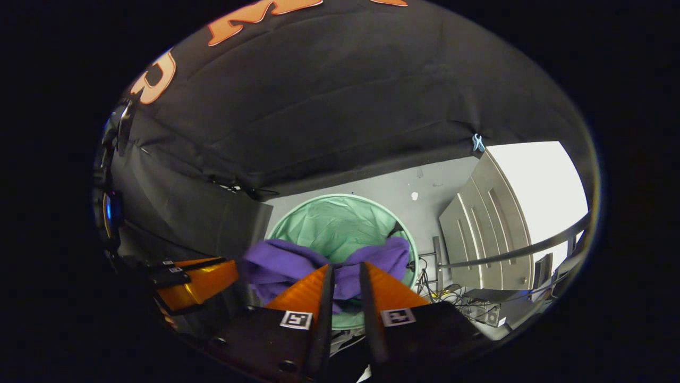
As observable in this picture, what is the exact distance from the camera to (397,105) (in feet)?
2.003

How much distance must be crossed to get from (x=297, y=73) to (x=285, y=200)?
3.019 feet

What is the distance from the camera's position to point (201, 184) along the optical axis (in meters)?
0.771

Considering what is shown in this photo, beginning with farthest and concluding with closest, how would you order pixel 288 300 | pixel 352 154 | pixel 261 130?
pixel 352 154, pixel 261 130, pixel 288 300

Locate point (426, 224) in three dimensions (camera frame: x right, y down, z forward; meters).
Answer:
(0.449, 0.171, 0.802)

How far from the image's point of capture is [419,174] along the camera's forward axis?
0.959m

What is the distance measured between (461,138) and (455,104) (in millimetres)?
321

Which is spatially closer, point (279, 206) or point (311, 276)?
point (311, 276)

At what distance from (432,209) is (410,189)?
0.190 meters

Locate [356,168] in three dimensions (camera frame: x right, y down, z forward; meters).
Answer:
(0.095, -0.190, 1.020)

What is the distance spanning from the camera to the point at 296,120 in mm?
626

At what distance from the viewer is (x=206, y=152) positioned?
2.101 ft

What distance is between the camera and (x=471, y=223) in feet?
1.409

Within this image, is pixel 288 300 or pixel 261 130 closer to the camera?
pixel 288 300

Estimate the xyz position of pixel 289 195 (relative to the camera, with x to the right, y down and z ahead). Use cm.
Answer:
(-36.4, -0.3, 115.4)

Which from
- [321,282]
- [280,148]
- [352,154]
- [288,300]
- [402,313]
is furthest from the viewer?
[352,154]

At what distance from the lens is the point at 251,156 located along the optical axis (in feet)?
2.508

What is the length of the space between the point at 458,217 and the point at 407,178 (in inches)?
19.67

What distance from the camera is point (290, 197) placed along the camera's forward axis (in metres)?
1.154

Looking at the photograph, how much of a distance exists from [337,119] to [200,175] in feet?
2.816

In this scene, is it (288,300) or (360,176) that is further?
(360,176)

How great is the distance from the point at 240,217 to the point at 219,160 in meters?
0.464

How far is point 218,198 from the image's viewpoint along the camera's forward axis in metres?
0.875
